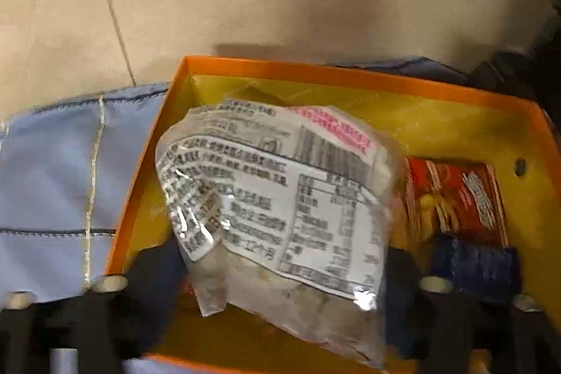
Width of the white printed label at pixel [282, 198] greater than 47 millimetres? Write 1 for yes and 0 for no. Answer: 1
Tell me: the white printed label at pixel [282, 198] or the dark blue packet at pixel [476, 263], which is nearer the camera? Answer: The white printed label
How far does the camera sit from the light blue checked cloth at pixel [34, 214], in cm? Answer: 26.4 centimetres
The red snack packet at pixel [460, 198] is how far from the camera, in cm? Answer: 25.9 centimetres
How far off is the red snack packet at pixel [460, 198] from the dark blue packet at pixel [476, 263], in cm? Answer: 6.4 centimetres
